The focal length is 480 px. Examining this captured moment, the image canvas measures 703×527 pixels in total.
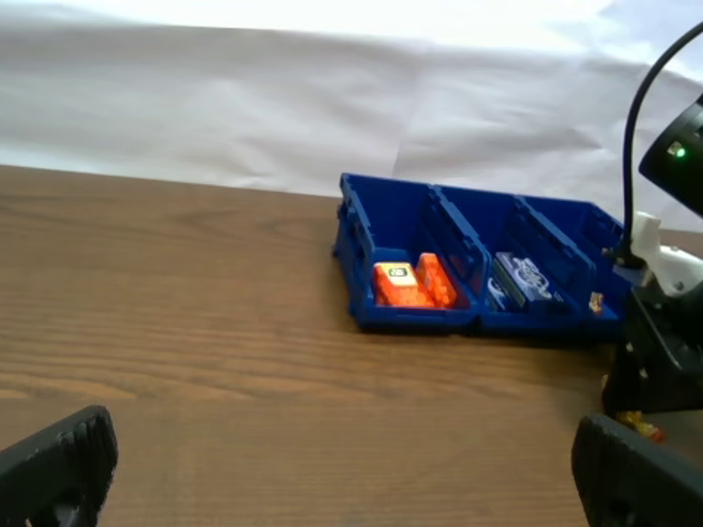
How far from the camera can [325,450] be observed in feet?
0.968

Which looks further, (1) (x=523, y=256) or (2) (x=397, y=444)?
(1) (x=523, y=256)

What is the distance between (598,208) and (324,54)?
1.139 ft

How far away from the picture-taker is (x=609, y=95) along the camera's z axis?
618 millimetres

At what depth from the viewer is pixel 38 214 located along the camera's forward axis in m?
0.461

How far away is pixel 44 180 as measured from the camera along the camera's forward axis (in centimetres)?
52.3

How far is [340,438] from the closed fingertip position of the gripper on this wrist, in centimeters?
22.3

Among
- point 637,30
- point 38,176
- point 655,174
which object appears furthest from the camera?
point 637,30

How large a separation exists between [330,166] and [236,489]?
42.7cm

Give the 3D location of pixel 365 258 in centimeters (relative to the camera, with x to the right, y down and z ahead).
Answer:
(1.1, -0.4, 38.7)

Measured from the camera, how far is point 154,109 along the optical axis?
53.5 cm

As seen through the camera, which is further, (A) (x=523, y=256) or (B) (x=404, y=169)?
(B) (x=404, y=169)

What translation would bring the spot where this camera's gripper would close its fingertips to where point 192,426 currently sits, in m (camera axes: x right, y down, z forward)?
(-0.095, 0.065, 0.193)

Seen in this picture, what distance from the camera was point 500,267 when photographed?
0.455 m

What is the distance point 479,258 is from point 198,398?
239 mm

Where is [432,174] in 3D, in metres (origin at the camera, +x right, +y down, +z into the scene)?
(0.108, -0.118, 0.637)

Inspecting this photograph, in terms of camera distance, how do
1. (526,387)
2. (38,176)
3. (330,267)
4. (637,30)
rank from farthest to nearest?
1. (637,30)
2. (38,176)
3. (330,267)
4. (526,387)

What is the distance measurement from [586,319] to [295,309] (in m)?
0.256

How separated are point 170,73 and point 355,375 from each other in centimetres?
39.2

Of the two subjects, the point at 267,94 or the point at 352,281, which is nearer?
the point at 352,281

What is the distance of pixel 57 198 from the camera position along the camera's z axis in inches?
19.42

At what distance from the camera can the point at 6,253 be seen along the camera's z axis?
39.7cm

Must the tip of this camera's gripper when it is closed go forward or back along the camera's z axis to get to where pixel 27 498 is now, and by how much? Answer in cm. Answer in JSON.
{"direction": "back", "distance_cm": 2.2}

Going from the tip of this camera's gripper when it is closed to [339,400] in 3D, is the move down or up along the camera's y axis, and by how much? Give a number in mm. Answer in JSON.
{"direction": "down", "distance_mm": 60}

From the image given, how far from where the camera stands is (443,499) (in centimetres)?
28.1

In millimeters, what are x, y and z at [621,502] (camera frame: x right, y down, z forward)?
(43, 38, 76)

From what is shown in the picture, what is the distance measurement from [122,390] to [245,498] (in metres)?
0.111
